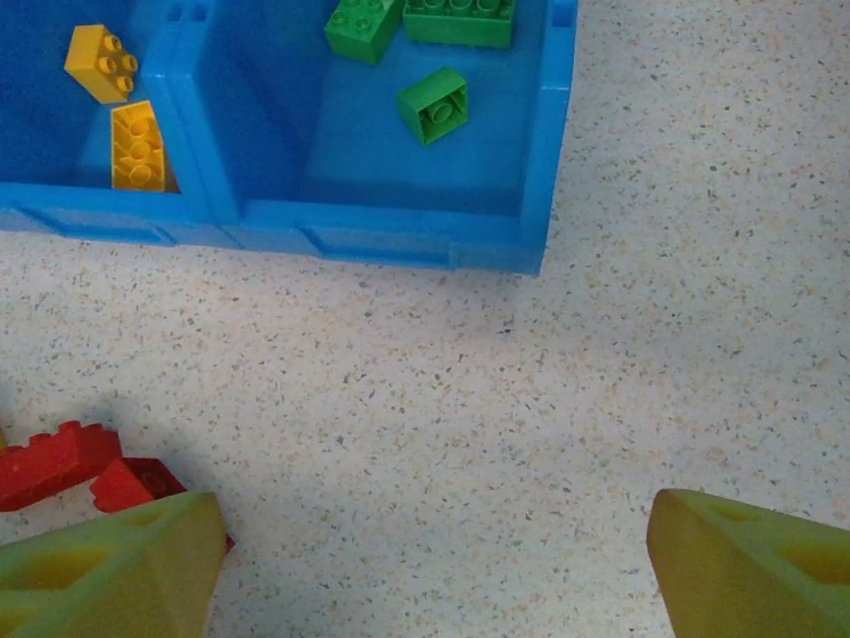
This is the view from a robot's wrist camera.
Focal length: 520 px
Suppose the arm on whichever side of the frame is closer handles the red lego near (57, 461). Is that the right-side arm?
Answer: no
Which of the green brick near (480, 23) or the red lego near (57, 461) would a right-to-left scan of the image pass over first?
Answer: the green brick
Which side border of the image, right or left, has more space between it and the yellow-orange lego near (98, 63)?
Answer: right
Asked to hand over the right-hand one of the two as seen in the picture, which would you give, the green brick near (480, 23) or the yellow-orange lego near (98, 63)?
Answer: the green brick
